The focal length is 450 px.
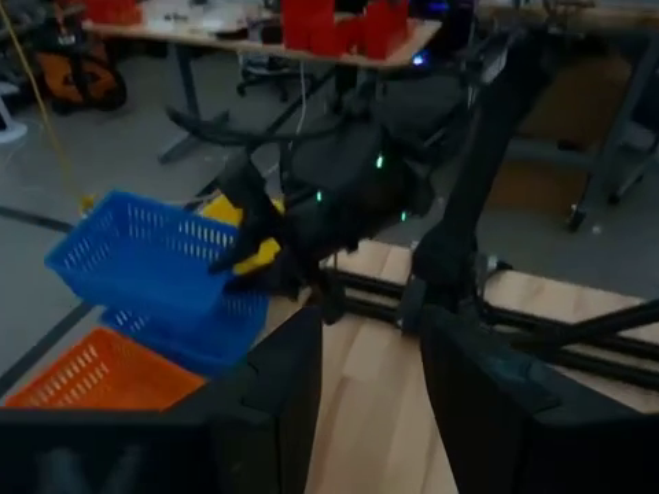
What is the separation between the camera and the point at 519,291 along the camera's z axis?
76.0cm

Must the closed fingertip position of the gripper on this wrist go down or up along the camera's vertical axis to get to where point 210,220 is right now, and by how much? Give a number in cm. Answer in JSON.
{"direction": "up", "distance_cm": 5.1}

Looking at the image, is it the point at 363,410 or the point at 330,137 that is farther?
the point at 363,410

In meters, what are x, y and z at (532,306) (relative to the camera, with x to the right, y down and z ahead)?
(0.339, 0.100, 0.734)

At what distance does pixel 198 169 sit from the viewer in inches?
110.51

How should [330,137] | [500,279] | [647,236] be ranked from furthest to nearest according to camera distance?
[647,236]
[500,279]
[330,137]

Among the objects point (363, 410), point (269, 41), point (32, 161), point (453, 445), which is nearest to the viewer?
point (453, 445)

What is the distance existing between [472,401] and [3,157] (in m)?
3.599

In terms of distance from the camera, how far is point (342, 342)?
0.686 m

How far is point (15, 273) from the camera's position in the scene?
6.675ft

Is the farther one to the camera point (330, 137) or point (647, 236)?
point (647, 236)

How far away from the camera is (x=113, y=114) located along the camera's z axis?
136.77 inches

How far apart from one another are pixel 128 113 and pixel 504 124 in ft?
11.673

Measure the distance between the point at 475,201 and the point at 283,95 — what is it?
3.289 metres

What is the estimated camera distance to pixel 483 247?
224.8 centimetres

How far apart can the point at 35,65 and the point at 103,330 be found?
3898 millimetres

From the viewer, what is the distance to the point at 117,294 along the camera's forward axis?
473 millimetres

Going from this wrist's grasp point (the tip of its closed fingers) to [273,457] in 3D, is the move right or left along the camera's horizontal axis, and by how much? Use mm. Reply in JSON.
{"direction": "left", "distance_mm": 19}

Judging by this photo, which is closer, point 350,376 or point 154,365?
point 154,365

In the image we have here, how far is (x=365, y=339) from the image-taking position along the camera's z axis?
687mm

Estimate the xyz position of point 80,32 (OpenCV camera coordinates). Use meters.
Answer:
(-1.892, -1.632, 3.394)

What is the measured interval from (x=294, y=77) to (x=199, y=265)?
3365mm

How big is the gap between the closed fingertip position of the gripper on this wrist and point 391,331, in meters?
0.606

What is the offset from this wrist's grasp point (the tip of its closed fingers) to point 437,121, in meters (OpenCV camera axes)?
(0.077, -0.124, 0.256)

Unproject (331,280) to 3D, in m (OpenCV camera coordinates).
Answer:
(0.002, 0.033, 0.429)

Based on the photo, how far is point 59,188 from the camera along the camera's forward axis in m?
2.611

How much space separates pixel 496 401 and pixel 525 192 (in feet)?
8.517
